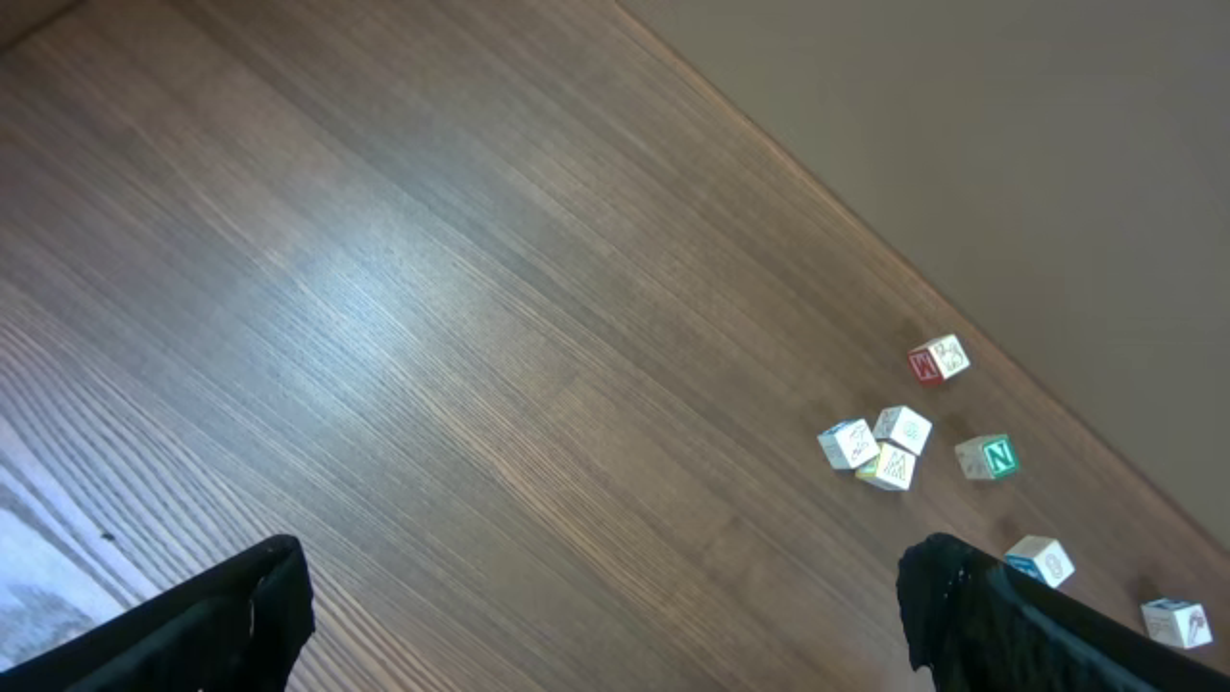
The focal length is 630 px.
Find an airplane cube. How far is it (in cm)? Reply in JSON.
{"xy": [904, 425], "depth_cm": 50.2}
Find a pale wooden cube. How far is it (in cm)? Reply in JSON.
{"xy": [1034, 556], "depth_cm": 50.5}
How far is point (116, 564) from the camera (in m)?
0.397
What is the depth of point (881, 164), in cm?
52.7
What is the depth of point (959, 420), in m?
0.549
